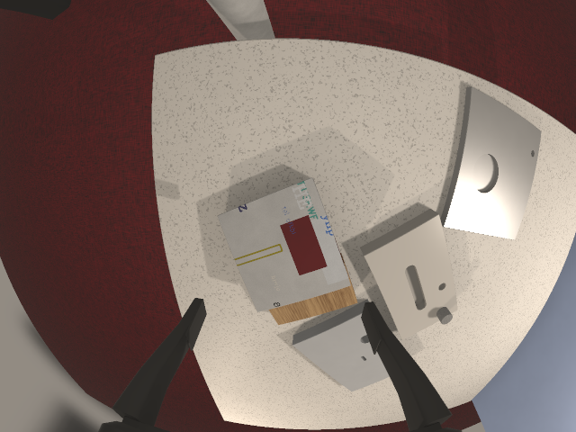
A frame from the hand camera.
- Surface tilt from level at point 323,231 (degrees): 15
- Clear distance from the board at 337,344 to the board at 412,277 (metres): 0.010
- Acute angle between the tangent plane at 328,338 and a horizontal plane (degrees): 0
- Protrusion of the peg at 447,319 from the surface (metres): 0.016
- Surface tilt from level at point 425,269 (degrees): 0
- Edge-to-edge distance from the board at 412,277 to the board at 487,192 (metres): 0.005
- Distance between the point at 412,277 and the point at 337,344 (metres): 0.130
